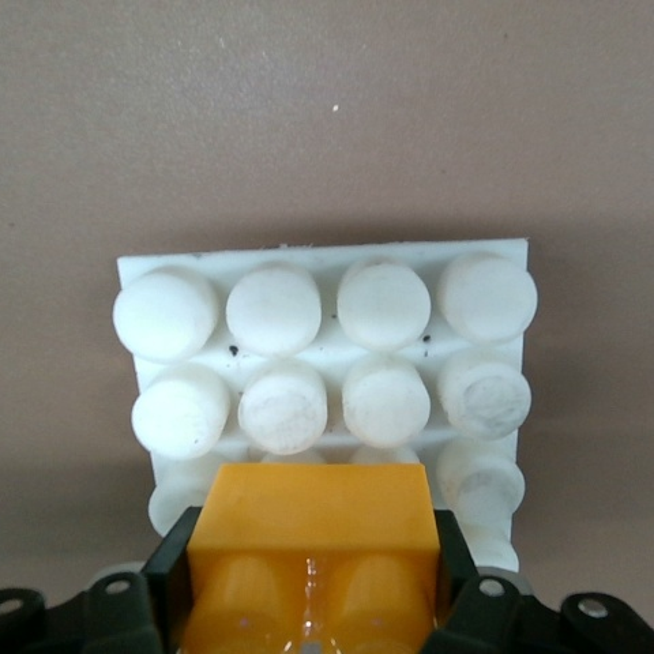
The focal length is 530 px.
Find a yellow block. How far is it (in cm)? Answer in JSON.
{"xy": [319, 555], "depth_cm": 12.2}
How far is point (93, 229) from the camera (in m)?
0.16
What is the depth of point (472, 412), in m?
0.16
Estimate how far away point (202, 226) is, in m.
0.16
